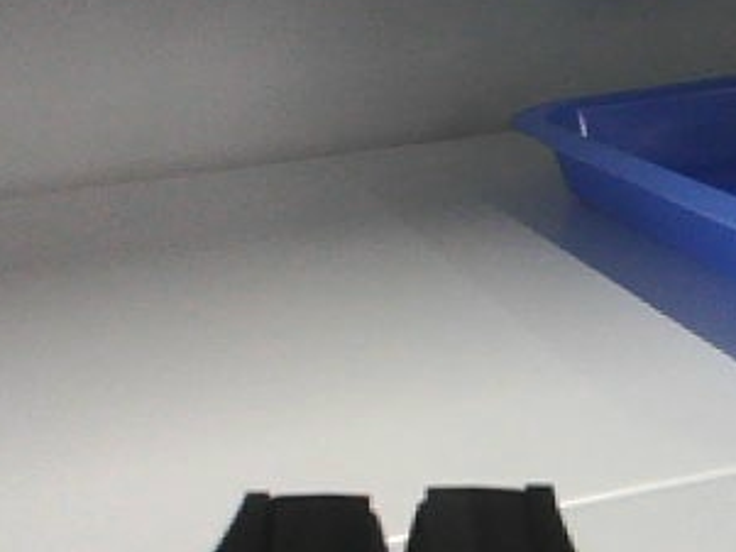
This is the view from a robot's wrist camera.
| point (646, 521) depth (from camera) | 0.223 meters. |
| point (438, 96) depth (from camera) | 0.581 meters. |
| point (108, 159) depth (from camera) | 0.552 meters. |
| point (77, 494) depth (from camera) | 0.257 meters. |
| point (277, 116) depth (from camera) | 0.565 meters. |
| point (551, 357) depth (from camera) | 0.301 meters. |
